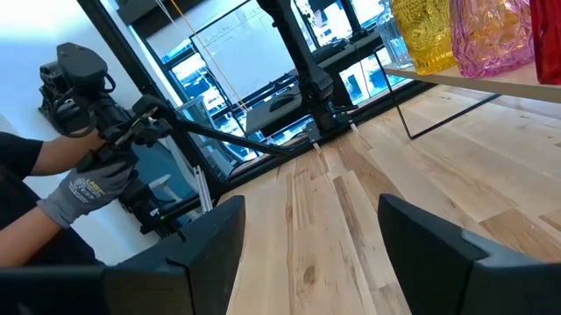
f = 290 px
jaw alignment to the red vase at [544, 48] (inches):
5.8 to the right, 2.3 up
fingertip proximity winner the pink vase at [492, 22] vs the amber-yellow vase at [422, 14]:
pink vase
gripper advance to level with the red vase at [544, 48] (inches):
3.6
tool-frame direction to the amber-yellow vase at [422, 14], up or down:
up
